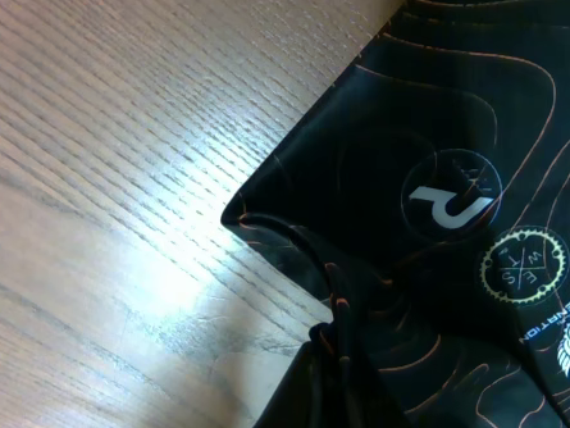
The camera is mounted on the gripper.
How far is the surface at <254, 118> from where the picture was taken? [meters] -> Roughly 0.179m from the viewpoint.
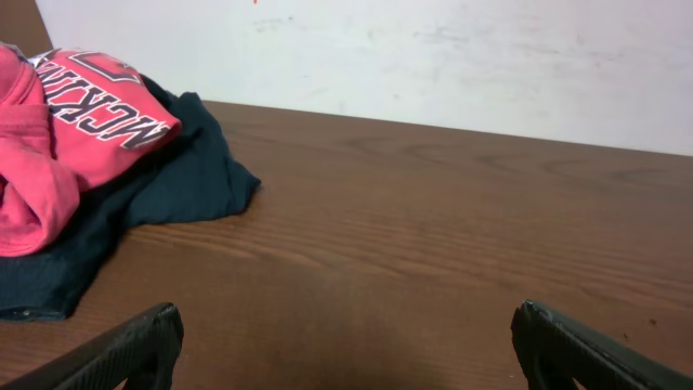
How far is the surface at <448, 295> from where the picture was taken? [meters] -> Roughly 0.307m from the viewpoint.
